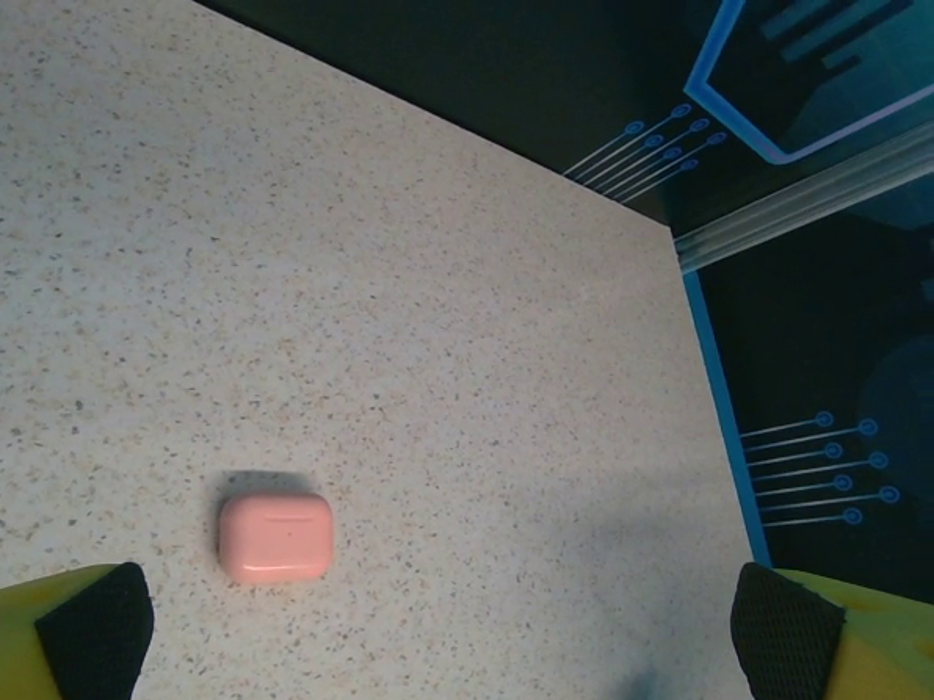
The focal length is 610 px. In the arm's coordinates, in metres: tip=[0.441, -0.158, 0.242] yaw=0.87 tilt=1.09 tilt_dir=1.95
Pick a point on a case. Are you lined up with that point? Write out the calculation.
Case: pixel (275, 536)
Spot straight below the gripper: (72, 624)
Error right in the image ≈ 0.075 m
Error up in the image ≈ 0.043 m
Image right, in the arm's axes = (cos(yaw), sin(yaw)) = (cos(0.87), sin(0.87)) = (0.645, 0.764)
Image up, in the arm's axes = (-sin(yaw), cos(yaw)) = (-0.764, 0.645)
Move = error right × image right + error up × image up = 0.075 × (0.645, 0.764) + 0.043 × (-0.764, 0.645) = (0.016, 0.085) m
Goal = tip + move = (0.441, -0.158) + (0.016, 0.085) = (0.457, -0.073) m
Length of the move = √(0.016² + 0.085²) = 0.086 m
Lined up (within 0.02 m)? 0.086 ≥ 0.02, so no
